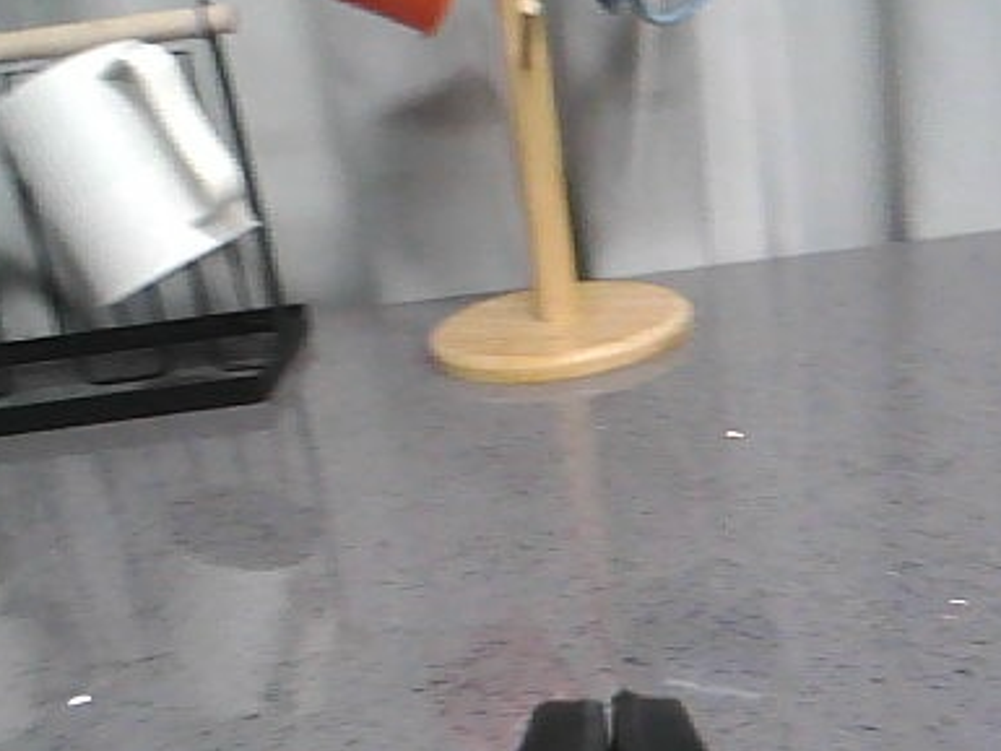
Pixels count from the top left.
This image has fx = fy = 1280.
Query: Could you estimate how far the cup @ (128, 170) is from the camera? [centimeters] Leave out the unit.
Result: 57.5
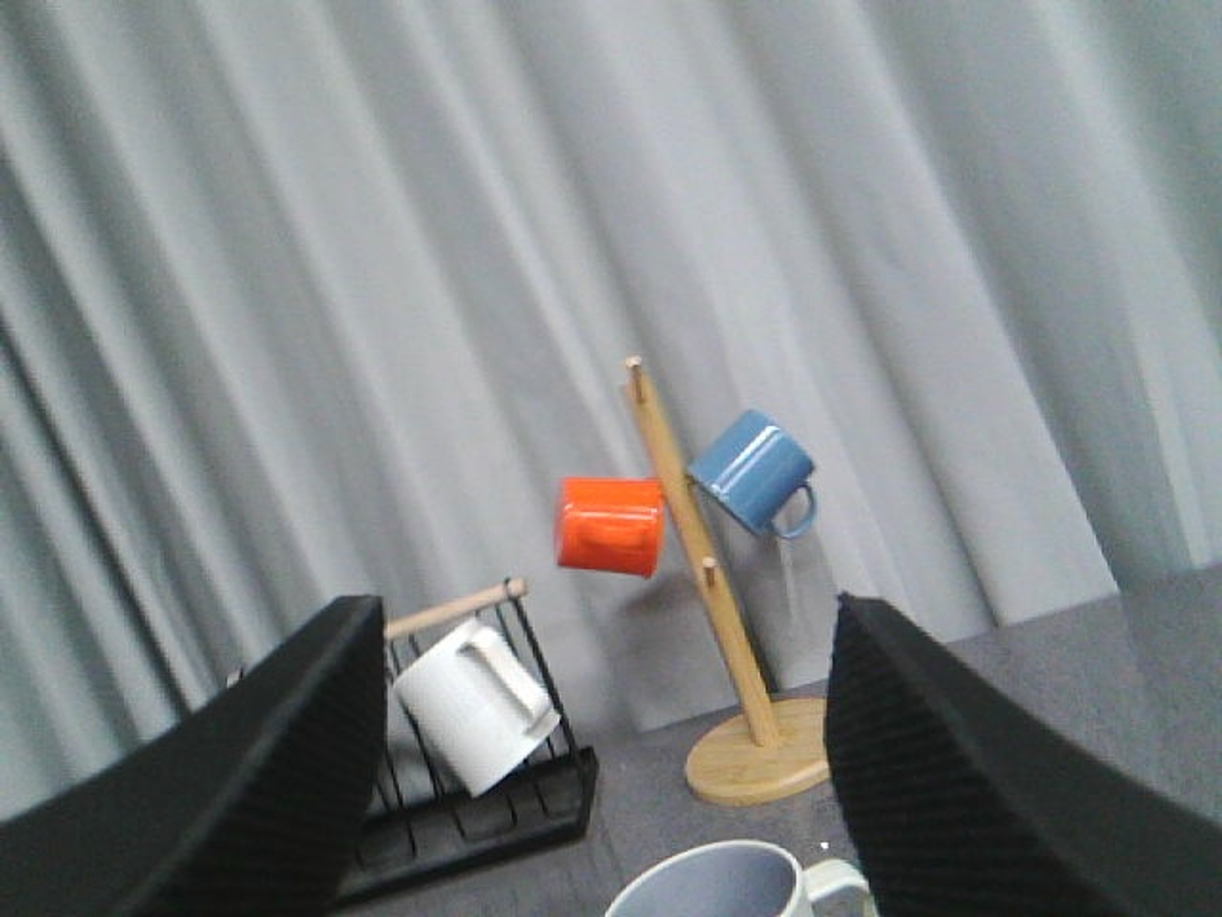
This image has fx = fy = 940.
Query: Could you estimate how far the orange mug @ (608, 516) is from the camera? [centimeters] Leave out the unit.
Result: 67.4
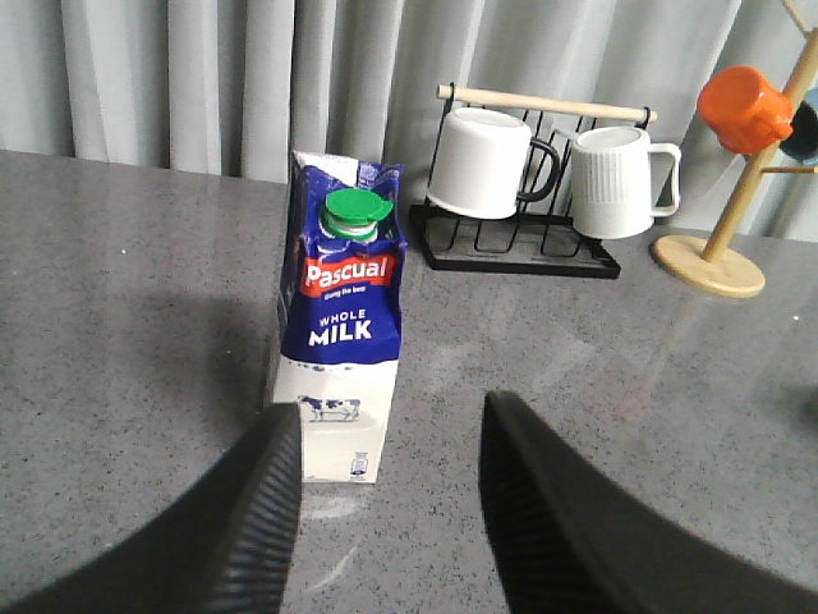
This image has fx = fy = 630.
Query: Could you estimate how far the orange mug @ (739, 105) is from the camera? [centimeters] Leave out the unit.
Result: 63.7
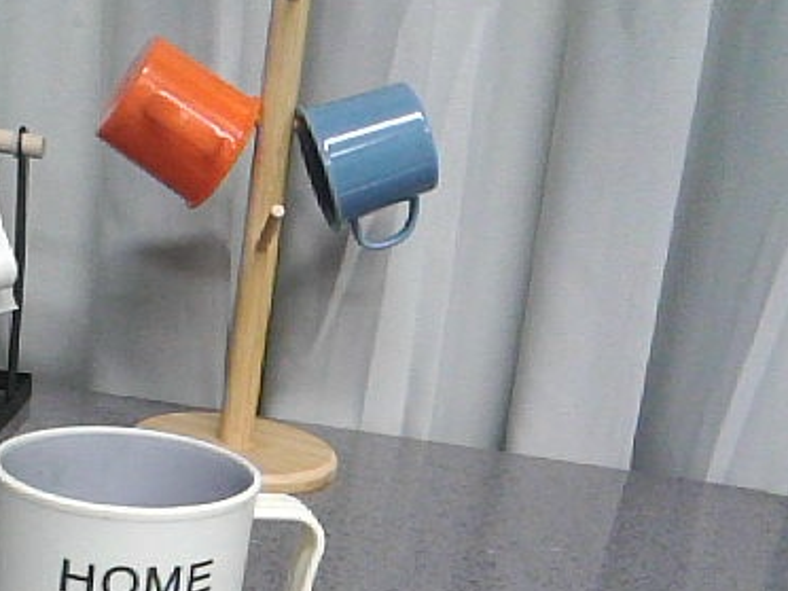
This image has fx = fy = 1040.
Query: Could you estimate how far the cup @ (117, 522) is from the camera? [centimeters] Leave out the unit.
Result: 29.2
